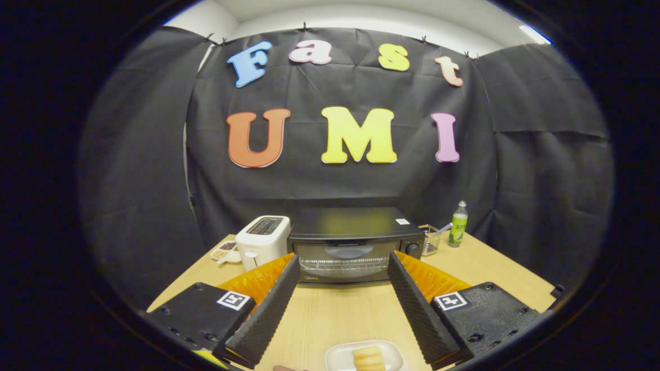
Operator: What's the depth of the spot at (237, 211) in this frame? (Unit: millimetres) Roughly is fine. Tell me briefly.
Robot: I'd say 781mm.
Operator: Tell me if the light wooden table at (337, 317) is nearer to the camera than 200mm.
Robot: no
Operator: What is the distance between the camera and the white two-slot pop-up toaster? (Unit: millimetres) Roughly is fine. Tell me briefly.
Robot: Looks like 417mm.
